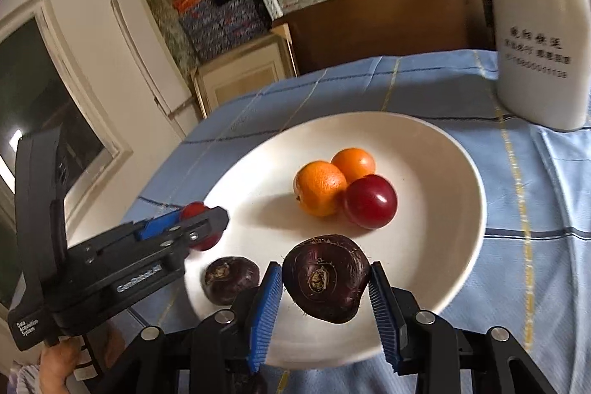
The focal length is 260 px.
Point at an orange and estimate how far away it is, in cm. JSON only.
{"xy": [320, 183], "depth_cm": 19.7}
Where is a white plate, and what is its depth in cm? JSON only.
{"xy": [428, 250], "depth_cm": 16.9}
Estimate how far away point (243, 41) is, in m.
1.118
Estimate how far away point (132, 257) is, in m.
0.101
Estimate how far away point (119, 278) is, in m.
0.087
